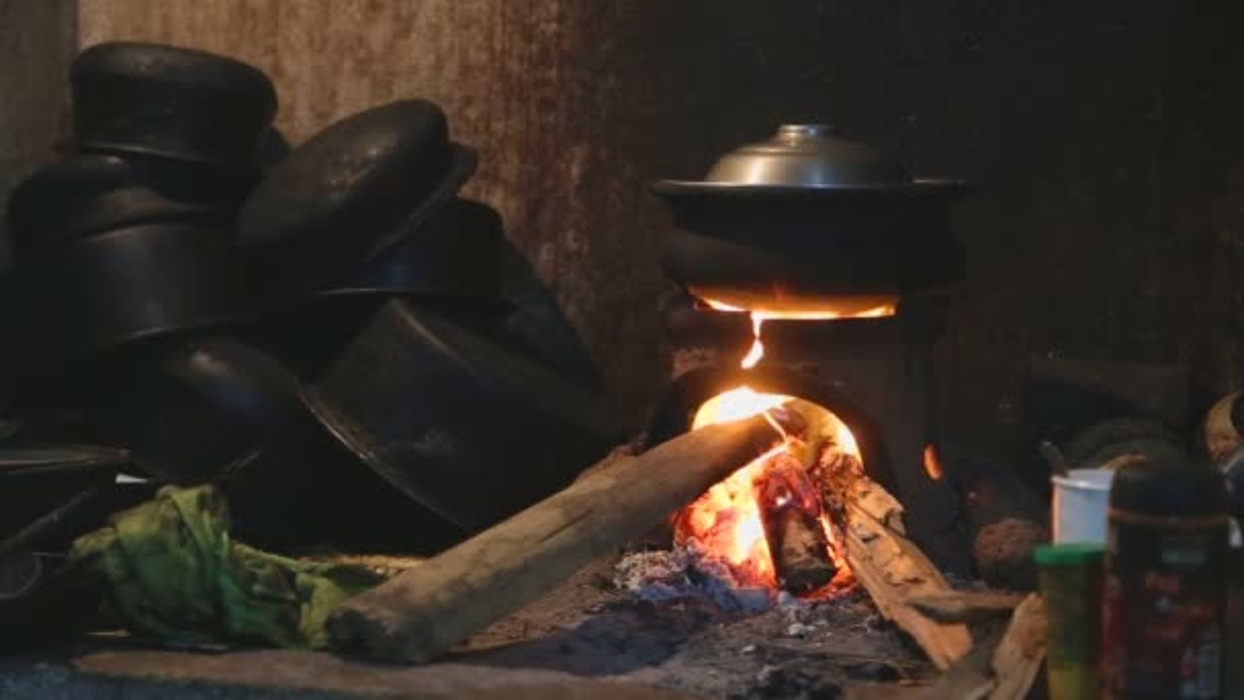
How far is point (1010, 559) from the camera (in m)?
4.688
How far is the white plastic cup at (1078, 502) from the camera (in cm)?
375.4
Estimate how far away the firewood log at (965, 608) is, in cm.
404.7
